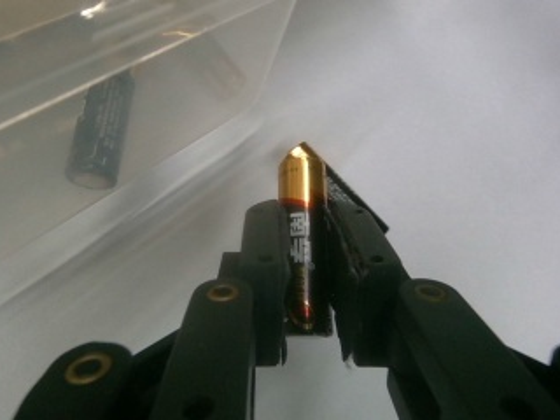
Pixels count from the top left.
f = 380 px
Input: Which is the far one, the battery at pixel (303,209) or pixel (184,286)?
A) pixel (184,286)
B) the battery at pixel (303,209)
Output: A)
Input: Which is the far one, pixel (392,25) or the drawer at pixel (186,105)?
A) the drawer at pixel (186,105)
B) pixel (392,25)
Output: B)
Input: Which is the far one, pixel (433,256) or pixel (368,30)?
A) pixel (368,30)
B) pixel (433,256)
Output: A)
